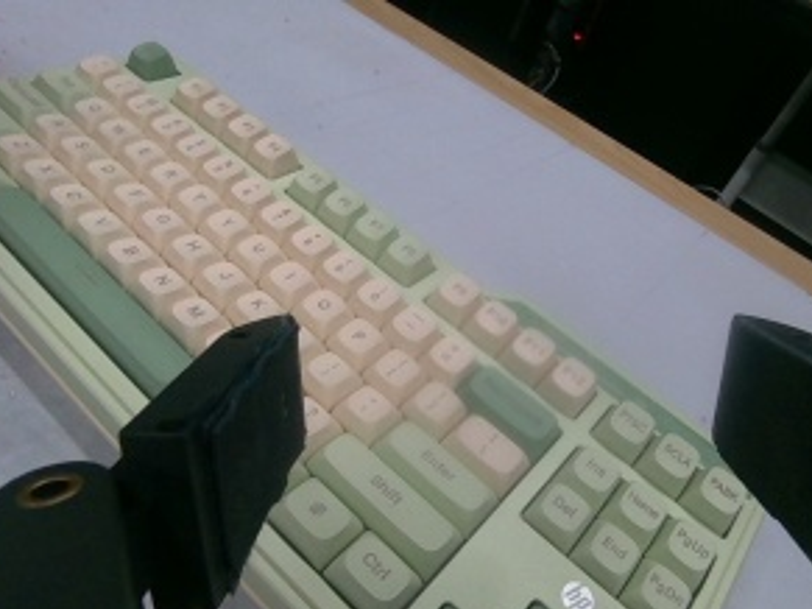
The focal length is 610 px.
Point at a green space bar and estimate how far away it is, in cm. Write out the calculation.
Position in the image: (124, 328)
Opposite edges: (60, 304), (100, 265)
Span in pixels = sqrt((100 - 60)**2 + (304 - 265)**2) = 56 px
True span ~ 1.8 cm
Distance from the camera = focal length * true span / span in pixels = 610 * 1.8 / 56 = 19.6 cm
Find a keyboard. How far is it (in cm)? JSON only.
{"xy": [509, 526], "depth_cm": 19.1}
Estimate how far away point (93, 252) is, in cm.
22.1
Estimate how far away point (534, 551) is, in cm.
18.8
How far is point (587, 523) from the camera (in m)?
0.196
